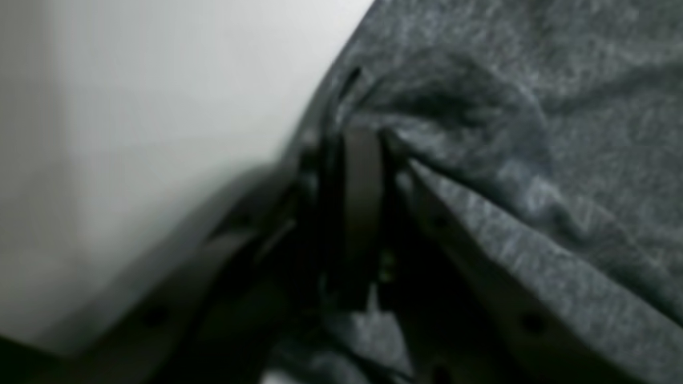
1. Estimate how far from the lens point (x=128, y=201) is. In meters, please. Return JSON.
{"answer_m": 0.121}
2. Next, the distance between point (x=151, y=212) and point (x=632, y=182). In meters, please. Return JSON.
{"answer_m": 0.172}
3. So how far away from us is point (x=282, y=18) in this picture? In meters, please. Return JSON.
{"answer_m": 0.130}
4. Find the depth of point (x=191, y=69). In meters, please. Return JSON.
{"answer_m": 0.123}
